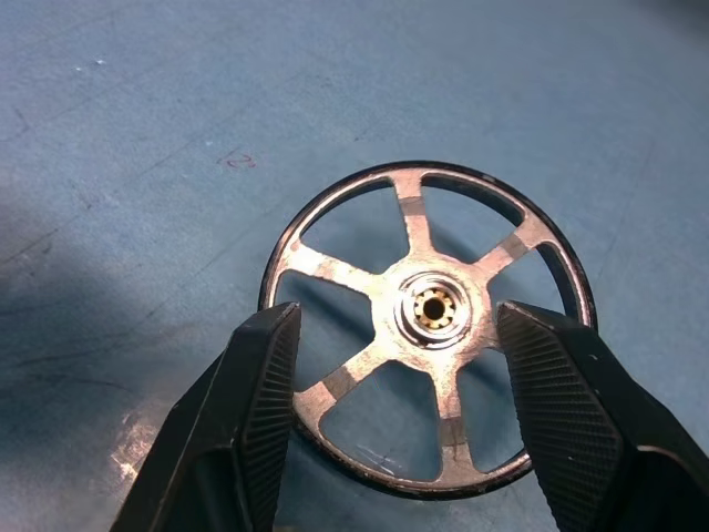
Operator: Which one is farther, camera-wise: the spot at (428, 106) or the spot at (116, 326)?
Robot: The spot at (428, 106).
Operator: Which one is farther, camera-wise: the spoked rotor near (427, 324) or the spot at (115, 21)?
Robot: The spot at (115, 21).
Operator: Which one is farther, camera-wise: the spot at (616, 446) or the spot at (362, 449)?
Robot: The spot at (362, 449).
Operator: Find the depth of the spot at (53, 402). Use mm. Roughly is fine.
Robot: About 107 mm.
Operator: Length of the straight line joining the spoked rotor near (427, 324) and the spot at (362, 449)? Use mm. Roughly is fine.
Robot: About 43 mm.
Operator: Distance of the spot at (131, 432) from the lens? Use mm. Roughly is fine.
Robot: About 108 mm.
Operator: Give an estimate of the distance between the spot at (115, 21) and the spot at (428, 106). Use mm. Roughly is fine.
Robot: About 145 mm.
